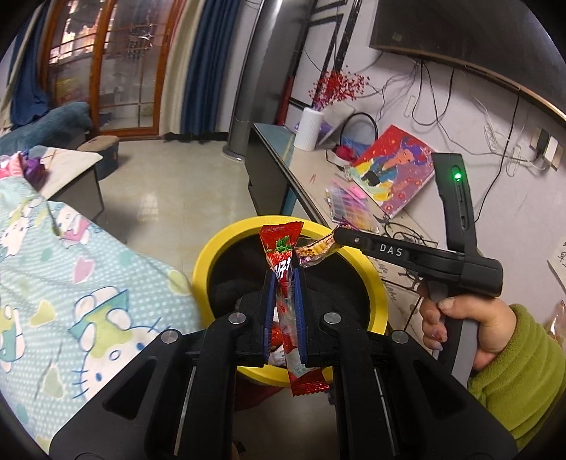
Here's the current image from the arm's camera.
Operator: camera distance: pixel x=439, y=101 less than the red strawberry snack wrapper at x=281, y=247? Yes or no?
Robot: no
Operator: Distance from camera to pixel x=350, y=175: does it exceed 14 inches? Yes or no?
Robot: yes
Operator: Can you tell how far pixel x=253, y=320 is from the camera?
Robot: 3.1 inches
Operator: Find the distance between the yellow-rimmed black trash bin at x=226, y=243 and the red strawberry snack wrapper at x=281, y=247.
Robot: 8.0 inches
